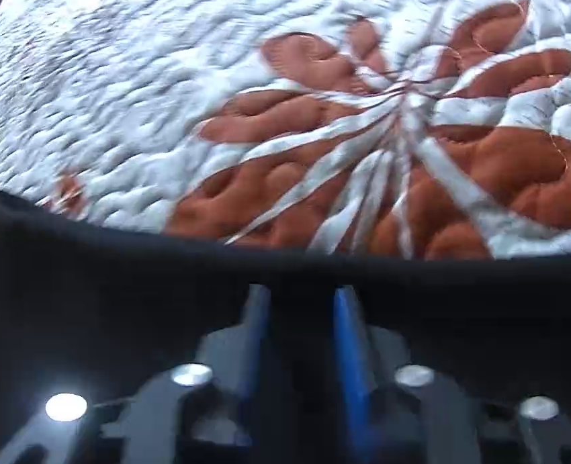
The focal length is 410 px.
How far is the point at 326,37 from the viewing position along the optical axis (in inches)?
6.67

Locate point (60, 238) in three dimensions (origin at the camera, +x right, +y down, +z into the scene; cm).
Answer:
(-12.3, 0.5, 20.2)

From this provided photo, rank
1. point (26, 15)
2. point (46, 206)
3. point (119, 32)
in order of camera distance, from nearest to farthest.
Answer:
point (46, 206) < point (119, 32) < point (26, 15)

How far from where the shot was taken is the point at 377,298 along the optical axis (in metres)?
0.130

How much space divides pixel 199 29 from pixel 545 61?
193 mm

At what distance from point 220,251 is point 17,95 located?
40.7cm

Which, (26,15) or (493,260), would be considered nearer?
(493,260)

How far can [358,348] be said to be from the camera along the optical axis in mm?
94

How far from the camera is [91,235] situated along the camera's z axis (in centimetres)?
19.2

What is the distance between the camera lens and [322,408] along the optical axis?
0.126 metres

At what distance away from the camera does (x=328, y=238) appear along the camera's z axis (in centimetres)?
14.2

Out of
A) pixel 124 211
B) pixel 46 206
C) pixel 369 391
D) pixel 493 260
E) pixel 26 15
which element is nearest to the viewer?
pixel 369 391

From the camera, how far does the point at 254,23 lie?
19.9 centimetres

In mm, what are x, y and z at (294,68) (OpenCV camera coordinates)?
(4, -72, 173)

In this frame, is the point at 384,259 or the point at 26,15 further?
the point at 26,15

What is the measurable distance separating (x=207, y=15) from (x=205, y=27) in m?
0.012

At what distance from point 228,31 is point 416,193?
0.147m

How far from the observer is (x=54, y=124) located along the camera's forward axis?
29.2cm

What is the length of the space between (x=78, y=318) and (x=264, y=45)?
170mm

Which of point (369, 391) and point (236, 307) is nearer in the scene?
point (369, 391)

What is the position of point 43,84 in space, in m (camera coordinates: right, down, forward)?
(-0.248, -0.143, 0.346)

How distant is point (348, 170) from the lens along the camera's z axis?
145mm

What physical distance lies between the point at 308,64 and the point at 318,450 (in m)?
0.153
